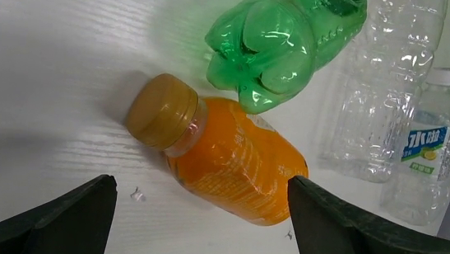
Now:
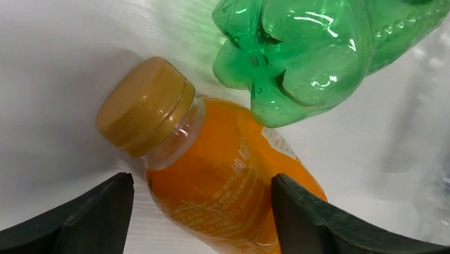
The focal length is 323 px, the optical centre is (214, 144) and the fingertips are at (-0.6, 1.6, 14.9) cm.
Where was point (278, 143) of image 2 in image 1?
[259, 122]
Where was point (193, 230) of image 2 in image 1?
[212, 195]
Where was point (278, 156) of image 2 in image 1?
[262, 131]
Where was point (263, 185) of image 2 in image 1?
[258, 151]
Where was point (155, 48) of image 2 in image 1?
[158, 66]
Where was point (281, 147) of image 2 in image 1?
[262, 124]
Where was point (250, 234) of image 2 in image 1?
[256, 187]
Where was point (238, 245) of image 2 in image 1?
[247, 199]
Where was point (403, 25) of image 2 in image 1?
[335, 34]
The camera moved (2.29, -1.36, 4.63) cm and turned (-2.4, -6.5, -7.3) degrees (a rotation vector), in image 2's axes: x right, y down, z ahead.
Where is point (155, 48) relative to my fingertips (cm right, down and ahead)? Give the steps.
In image 1: (158, 66)
Lens distortion: small
Without the rotation = (158, 66) rotated by (2.4, 6.5, 7.3) degrees = (206, 48)
Disparity in x = 206 - 155 = 51 px
Pixels from centre = 206 - 214 = -8 px
Depth = (focal length × move right - pixels from centre × move ahead) / disparity = (323 × 2.29 - (-8) × 4.63) / 51 = (739.67 - (-37.04)) / 51 = 776.71 / 51 = 15.2 cm
Right of the camera = (x - centre x) × depth / focal length = (155 - 214) × 15.2 / 323 = -2.8 cm
Down from the camera = (y - centre y) × depth / focal length = (48 - 144) × 15.2 / 323 = -4.5 cm
From the fingertips = (right, down, depth) - fingertips = (-2.8, -4.5, 15.2) - (-0.6, 1.6, 14.9) = (-2.2, -6.1, 0.3) cm
Would closing now pinch that exact spot? no
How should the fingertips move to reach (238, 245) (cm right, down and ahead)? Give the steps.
In image 1: (247, 199)
Lens distortion: small
Without the rotation = (247, 199) rotated by (2.4, 6.5, 7.3) degrees = (278, 192)
Disparity in y = 192 - 245 = -53 px
Pixels from centre = 192 - 144 = 48 px
Depth = (focal length × move down - pixels from centre × move ahead) / disparity = (323 × (-1.36) - 48 × 4.63) / (-53) = (-439.28 - 222.24) / (-53) = -661.52 / (-53) = 12.5 cm
Right of the camera = (x - centre x) × depth / focal length = (238 - 214) × 12.5 / 323 = 0.9 cm
Down from the camera = (y - centre y) × depth / focal length = (245 - 144) × 12.5 / 323 = 3.9 cm
From the fingertips = (right, down, depth) - fingertips = (0.9, 3.9, 12.5) - (-0.6, 1.6, 14.9) = (1.5, 2.3, -2.4) cm
Would closing now pinch that exact spot? maybe
